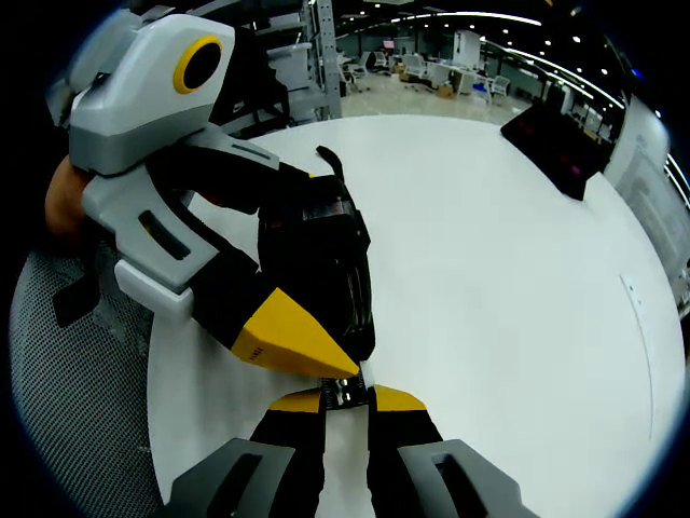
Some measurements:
the silver blade hook located at [344, 393] camera range: 114 millimetres
the surface at [484, 151] distance from lens: 292 millimetres
camera-to-surface at [426, 84] distance: 2688 millimetres
the surface at [450, 190] z-depth: 227 millimetres
camera depth of the surface at [430, 375]: 129 millimetres
which nearer the surface at [459, 138] vs the surface at [532, 327]: the surface at [532, 327]
